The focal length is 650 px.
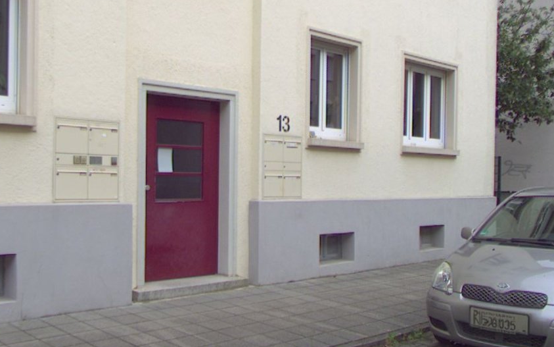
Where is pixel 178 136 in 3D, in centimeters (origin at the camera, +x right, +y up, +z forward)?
(-144, 51, 928)

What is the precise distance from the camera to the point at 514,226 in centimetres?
762

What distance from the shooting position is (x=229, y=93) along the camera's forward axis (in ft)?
26.6

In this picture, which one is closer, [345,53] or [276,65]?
[276,65]

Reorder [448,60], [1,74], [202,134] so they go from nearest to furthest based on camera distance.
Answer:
[1,74]
[202,134]
[448,60]

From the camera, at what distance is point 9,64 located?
6006mm

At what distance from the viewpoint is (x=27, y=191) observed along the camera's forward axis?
234 inches

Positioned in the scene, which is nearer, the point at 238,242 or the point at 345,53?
the point at 238,242

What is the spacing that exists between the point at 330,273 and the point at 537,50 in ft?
41.8

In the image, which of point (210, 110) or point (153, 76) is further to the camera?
point (210, 110)

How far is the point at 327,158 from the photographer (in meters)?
9.34

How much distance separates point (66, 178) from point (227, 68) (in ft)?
8.80

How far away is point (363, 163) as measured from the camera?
999 centimetres

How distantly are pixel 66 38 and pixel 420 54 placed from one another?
6.61m

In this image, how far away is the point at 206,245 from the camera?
806 centimetres

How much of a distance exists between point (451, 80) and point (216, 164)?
5.72 m

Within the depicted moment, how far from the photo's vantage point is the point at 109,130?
6627 mm

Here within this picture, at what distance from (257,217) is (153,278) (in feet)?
5.12

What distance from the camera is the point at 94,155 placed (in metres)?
6.49

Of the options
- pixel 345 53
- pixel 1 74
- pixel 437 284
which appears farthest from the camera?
pixel 345 53

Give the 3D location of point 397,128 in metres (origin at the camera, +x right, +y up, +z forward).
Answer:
(1.86, 0.68, 10.69)

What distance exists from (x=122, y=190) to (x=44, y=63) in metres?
1.50

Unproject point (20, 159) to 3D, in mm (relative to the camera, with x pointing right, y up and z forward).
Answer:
(-2417, 134, 5886)
